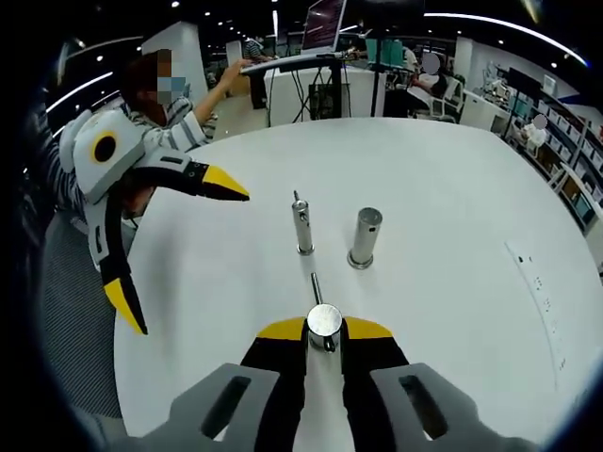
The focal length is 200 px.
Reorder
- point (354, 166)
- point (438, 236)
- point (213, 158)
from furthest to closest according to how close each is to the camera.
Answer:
point (213, 158), point (354, 166), point (438, 236)

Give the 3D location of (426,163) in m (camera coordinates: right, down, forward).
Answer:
(0.211, -0.125, 0.316)

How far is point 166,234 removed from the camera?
0.765 feet

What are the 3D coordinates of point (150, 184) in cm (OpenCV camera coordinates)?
(-16.5, -4.7, 14.7)

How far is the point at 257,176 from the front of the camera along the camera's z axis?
0.30 metres

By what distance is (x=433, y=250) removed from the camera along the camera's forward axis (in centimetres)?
20.0

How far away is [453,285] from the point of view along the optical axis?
0.554 ft

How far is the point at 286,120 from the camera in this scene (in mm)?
1671

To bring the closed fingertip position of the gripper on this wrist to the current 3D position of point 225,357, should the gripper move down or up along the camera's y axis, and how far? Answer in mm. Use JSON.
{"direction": "down", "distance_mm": 52}

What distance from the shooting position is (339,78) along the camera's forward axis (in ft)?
1.82

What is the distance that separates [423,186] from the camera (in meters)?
0.27

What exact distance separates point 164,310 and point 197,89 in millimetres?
4277

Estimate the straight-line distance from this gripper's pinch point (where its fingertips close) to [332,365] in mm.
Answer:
51

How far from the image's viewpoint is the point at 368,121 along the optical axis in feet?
1.47

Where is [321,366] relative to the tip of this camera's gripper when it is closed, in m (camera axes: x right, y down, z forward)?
(0.002, 0.050, 0.009)

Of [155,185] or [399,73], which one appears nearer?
[155,185]

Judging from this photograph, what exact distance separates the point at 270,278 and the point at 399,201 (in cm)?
19.0

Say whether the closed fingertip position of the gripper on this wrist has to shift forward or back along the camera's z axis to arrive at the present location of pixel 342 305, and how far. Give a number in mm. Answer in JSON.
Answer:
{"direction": "forward", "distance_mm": 44}

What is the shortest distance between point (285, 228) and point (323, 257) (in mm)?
60

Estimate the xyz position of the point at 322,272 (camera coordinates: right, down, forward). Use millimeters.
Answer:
(9, 42, 192)

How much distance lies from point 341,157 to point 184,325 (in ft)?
1.09

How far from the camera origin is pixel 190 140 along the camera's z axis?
1.292ft

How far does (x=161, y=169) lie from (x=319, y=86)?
6.700 ft

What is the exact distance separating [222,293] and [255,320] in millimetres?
47

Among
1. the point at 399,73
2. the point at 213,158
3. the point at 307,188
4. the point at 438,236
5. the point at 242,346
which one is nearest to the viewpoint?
the point at 242,346

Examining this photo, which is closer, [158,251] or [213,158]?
[158,251]

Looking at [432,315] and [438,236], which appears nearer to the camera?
[432,315]
